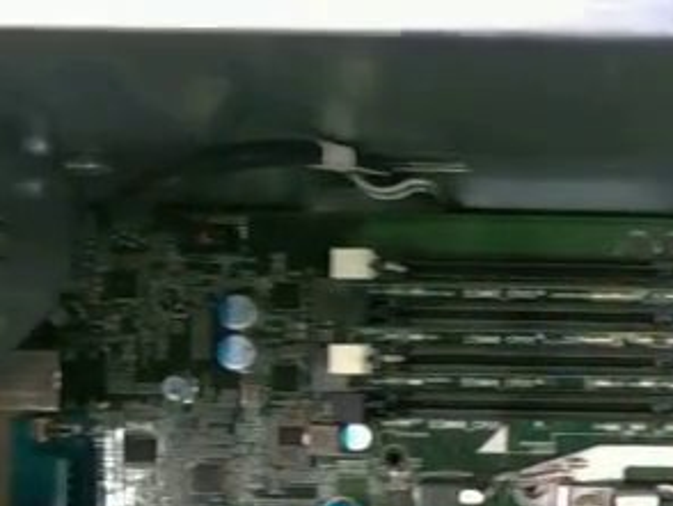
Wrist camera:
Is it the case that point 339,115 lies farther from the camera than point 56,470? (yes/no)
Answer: no
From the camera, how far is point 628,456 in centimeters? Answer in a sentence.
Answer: Looking through the camera, point 628,456 is about 19.9 cm away.
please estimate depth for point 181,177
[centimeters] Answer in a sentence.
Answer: The estimated depth of point 181,177 from the camera is 15.6 cm.
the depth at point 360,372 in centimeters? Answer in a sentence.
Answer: Along the camera's viewing axis, point 360,372 is 19.3 cm out.
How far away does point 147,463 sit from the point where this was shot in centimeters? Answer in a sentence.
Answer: Point 147,463 has a depth from the camera of 21.4 cm.
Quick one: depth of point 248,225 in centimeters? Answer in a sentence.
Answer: As far as I can tell, point 248,225 is 21.7 cm from the camera.
